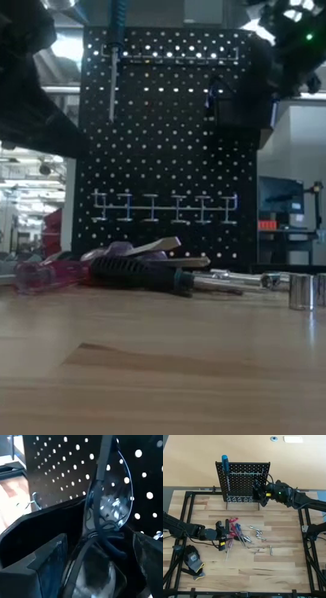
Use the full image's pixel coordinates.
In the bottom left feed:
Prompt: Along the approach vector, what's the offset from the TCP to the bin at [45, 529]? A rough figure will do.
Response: 0.03 meters

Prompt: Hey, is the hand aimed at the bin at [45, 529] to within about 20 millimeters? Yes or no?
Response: no

